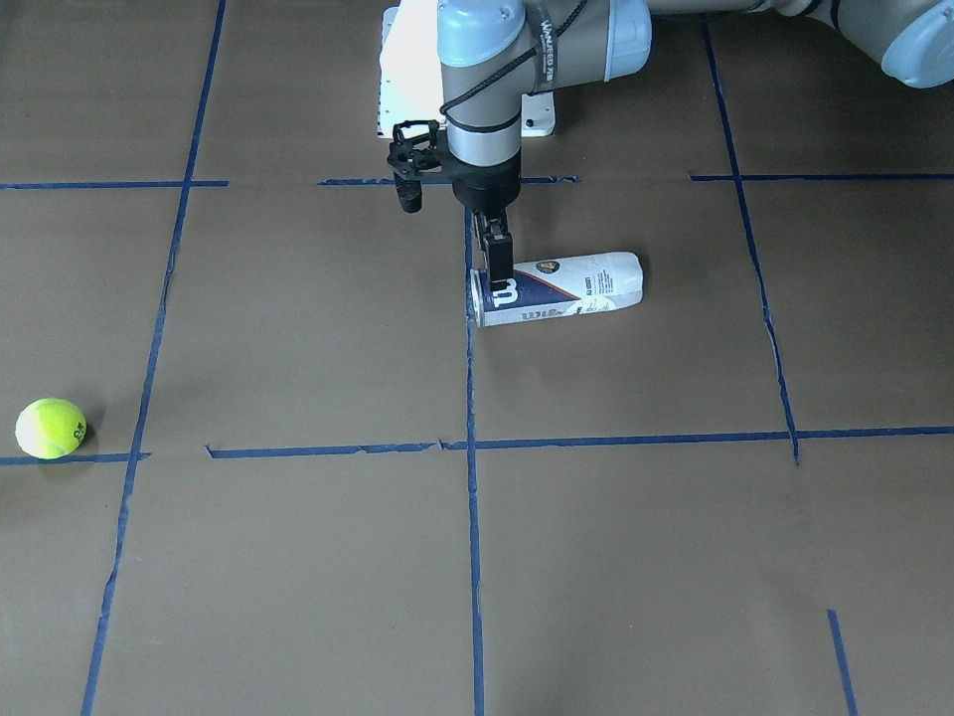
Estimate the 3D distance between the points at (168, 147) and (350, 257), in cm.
33.2
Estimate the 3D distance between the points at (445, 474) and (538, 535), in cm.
13.0
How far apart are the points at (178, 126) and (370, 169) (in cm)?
29.3
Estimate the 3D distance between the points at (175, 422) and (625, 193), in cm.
67.6
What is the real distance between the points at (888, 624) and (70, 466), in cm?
95.5
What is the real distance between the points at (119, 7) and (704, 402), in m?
1.098
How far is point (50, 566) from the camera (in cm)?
75.6
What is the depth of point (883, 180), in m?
1.026
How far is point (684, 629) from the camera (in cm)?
75.5
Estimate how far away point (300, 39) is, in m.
1.090
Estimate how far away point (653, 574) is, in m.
0.779
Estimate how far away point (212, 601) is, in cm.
75.2
